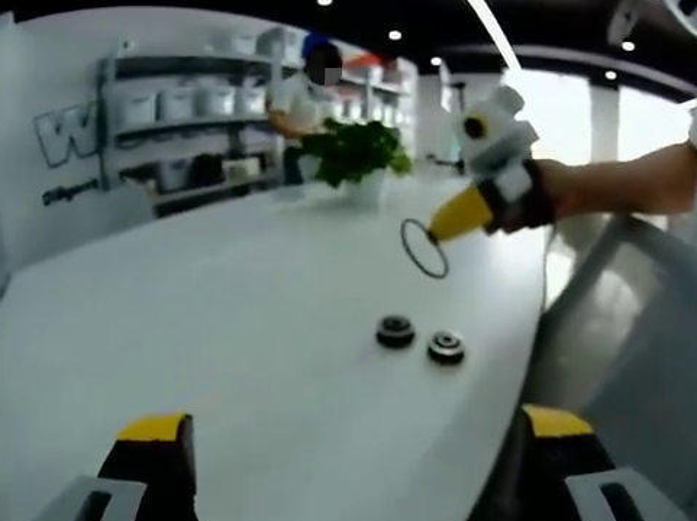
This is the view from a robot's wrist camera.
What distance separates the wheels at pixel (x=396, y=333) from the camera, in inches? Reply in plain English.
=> In this image, the depth of the wheels at pixel (x=396, y=333) is roughly 13.0 inches.
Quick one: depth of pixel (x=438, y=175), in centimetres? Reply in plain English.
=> In camera coordinates, pixel (x=438, y=175) has a depth of 197.9 centimetres.
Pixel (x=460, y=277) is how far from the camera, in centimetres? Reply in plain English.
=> The distance from the camera to pixel (x=460, y=277) is 50.4 centimetres.
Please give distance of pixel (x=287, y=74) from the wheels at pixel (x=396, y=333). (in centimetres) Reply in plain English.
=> The direct distance between pixel (x=287, y=74) and the wheels at pixel (x=396, y=333) works out to 298.6 centimetres.
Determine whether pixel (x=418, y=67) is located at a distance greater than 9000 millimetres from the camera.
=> nope
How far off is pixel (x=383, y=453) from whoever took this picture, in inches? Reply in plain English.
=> Looking through the camera, pixel (x=383, y=453) is about 8.0 inches away.
